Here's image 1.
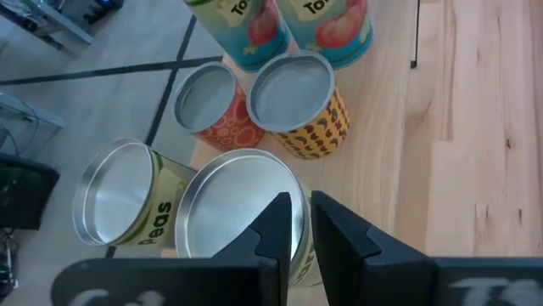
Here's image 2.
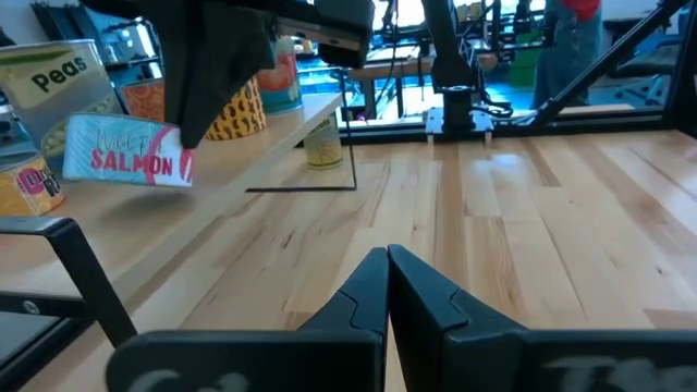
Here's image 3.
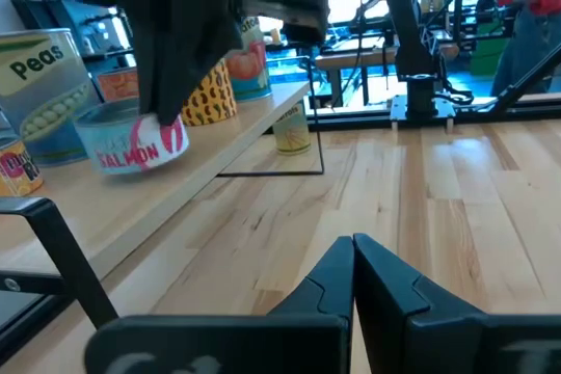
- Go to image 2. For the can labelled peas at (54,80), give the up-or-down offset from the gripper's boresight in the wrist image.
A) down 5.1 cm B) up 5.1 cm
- B) up 5.1 cm
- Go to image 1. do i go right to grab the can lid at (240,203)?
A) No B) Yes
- A) No
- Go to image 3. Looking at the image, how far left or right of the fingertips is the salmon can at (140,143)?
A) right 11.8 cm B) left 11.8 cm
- B) left 11.8 cm
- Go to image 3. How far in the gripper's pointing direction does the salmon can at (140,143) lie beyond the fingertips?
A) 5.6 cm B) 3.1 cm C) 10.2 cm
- C) 10.2 cm
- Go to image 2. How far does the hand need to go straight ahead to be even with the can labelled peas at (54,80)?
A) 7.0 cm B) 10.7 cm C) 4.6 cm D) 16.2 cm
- D) 16.2 cm
